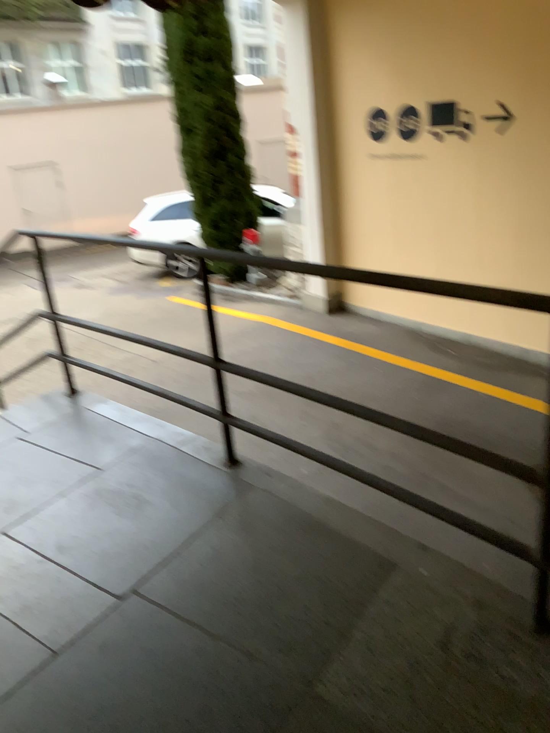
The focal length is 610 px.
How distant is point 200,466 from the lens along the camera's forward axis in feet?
8.54

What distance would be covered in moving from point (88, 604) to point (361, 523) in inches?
37.8

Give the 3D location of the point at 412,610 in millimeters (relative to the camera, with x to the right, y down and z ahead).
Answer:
(404, 732, 1765)

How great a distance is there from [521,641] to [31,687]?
1328 mm

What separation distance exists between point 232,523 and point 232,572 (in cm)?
26

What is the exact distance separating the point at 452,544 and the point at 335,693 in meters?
1.79

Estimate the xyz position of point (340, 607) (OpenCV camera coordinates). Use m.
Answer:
(0.20, 0.74, 1.81)

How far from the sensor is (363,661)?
5.30 ft

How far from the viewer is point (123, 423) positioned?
3062mm

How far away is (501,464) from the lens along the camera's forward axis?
150 cm

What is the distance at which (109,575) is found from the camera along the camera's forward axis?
203 cm

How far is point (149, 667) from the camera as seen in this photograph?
167 centimetres

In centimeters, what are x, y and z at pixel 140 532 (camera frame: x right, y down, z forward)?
(-49, 64, 223)

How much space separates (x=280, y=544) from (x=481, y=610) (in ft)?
2.24

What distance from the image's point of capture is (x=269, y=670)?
1.62 m

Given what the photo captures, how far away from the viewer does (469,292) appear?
146 centimetres

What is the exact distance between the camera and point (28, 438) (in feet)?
9.84
